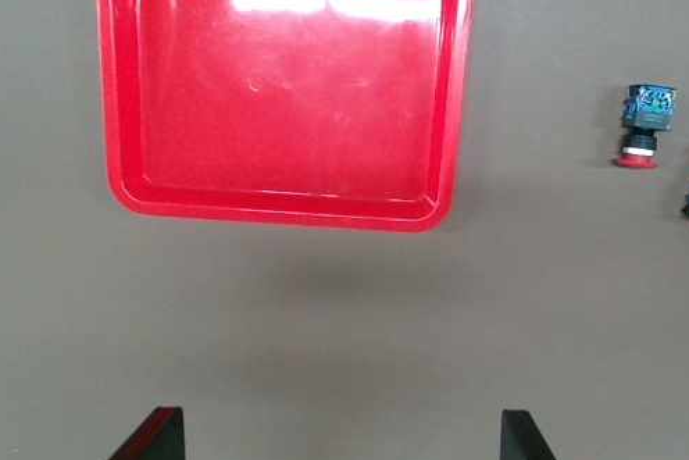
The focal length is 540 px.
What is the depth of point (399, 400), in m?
0.607
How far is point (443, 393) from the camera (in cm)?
60.6
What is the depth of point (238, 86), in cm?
51.7
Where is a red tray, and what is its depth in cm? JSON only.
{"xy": [284, 72], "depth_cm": 51.4}
